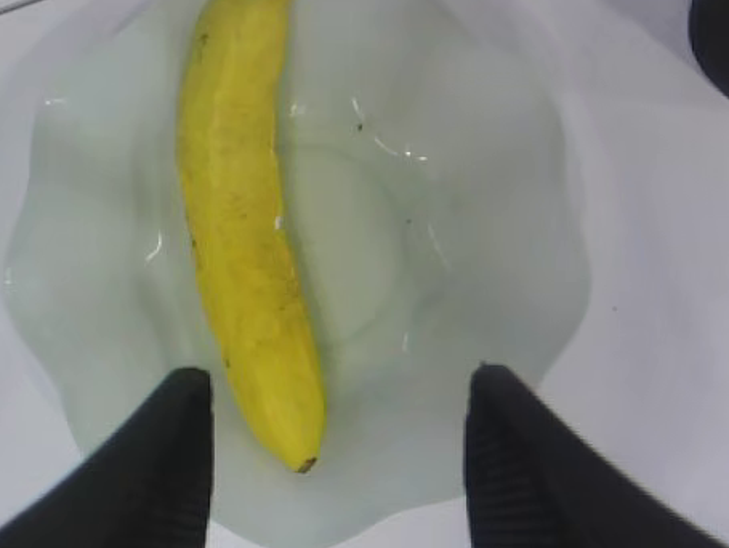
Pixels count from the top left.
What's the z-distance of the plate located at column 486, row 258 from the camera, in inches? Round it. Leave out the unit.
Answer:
14
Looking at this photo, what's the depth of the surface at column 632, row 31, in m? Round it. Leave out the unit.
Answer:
0.36
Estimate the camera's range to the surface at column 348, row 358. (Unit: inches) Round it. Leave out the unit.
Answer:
13
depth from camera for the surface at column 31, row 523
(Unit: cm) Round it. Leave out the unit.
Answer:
8
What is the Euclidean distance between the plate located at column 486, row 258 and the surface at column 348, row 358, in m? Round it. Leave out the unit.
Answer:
0.07
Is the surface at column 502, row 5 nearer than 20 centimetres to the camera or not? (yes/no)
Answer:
no
